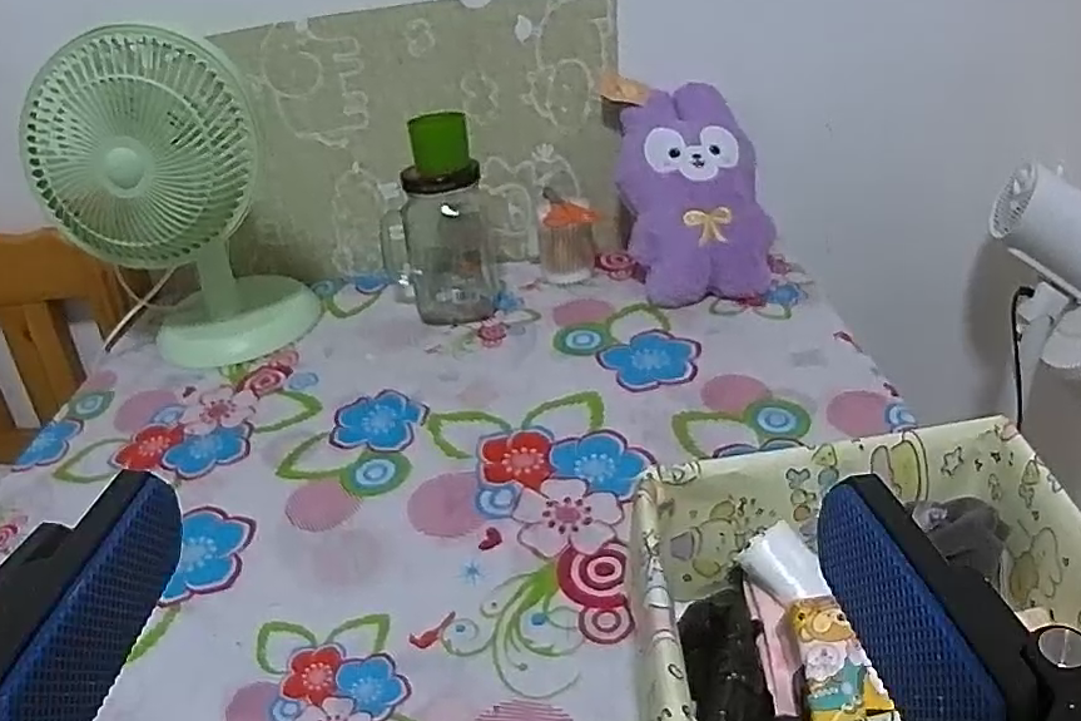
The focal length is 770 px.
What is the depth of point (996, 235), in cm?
70.3
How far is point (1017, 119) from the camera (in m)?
0.768
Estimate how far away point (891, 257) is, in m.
0.836
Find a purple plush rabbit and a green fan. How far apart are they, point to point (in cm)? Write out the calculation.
Purple plush rabbit: at (702, 235), depth ~ 67.6 cm
Green fan: at (138, 117), depth ~ 55.4 cm
Offset across the image ~ 47.4 cm
Depth offset = 67.6 - 55.4 = 12.2 cm
Straight-line distance = sqrt(offset across the image**2 + depth offset**2) = sqrt(47.4**2 + 12.2**2) = 48.9 cm
